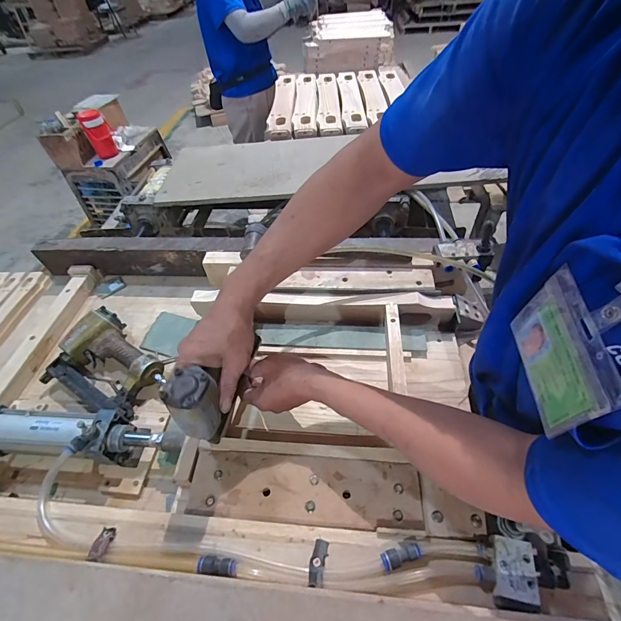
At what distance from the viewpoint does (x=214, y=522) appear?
40.0 cm

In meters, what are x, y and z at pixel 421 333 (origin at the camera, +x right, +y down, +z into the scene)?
(0.206, 0.043, 0.636)

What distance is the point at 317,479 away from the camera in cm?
43.5

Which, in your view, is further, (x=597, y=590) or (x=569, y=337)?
(x=597, y=590)

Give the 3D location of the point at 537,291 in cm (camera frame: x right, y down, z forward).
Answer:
(18.3, -1.5, 27.7)

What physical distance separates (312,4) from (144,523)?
172.7 cm

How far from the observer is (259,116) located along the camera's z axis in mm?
1692

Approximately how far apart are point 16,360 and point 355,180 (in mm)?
689

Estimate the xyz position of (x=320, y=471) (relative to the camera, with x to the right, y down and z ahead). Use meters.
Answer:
(0.012, 0.207, 0.442)

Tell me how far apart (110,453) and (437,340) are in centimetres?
56.3

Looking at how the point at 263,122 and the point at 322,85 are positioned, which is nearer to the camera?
the point at 322,85

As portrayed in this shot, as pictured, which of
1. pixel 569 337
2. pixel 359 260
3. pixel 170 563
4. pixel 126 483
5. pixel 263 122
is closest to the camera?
pixel 569 337

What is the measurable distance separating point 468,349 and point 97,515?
0.61 metres

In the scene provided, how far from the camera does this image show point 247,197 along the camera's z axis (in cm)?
81.7

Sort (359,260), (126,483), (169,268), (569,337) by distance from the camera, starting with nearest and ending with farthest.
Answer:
(569,337)
(126,483)
(359,260)
(169,268)

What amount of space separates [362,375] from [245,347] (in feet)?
0.84

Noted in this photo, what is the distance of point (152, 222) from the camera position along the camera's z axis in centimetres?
88.2

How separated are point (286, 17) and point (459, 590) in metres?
1.80

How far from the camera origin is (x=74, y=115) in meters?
1.91

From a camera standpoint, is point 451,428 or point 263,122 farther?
point 263,122

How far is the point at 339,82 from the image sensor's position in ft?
4.02

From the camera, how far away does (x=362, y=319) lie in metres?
0.67

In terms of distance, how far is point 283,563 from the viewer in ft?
1.20
